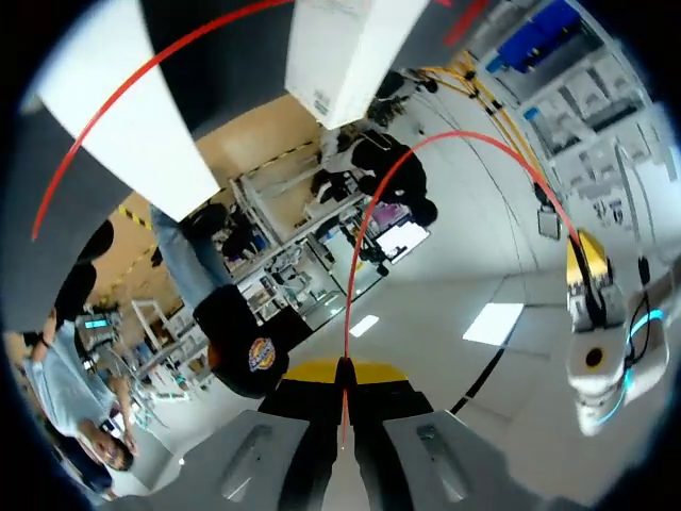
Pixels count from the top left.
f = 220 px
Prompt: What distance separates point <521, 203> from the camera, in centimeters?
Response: 179.9 cm

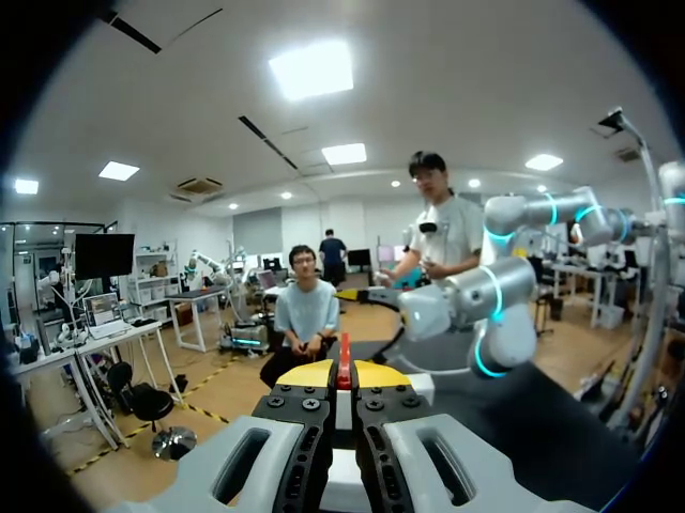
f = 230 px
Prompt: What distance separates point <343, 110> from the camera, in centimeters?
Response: 197.7 cm

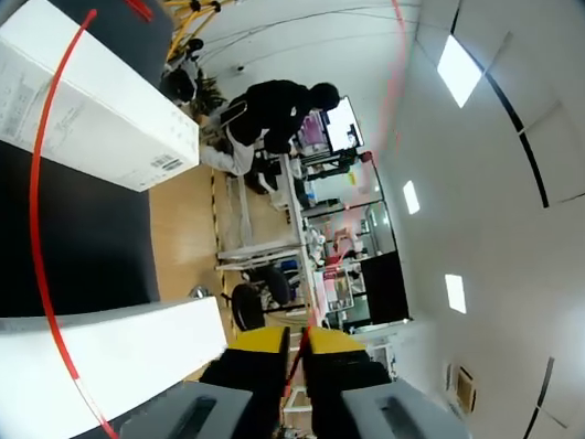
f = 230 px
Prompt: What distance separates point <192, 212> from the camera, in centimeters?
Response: 166.9 cm

